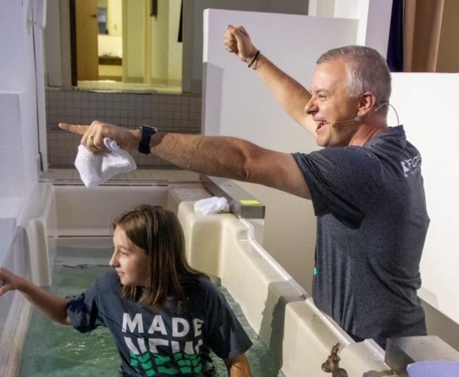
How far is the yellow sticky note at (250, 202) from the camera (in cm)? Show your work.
Opposite edges: (240, 202), (260, 202)
Real size ≈ 8.6 cm
Size in the image = 260 − 240 = 20 px
Focal length ≈ 500 px
Depth = focal length × real size ÷ size in the image = 500 × 8.6 ÷ 20 = 215.0 cm
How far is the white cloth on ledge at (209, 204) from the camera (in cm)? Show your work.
Opposite edges: (193, 208), (228, 203)
Real size ≈ 15.5 cm
Size in the image = √((228 − 193)² + (208 − 203)²) = 35 px
Depth = focal length × real size ÷ size in the image = 500 × 15.5 ÷ 35 = 221.4 cm
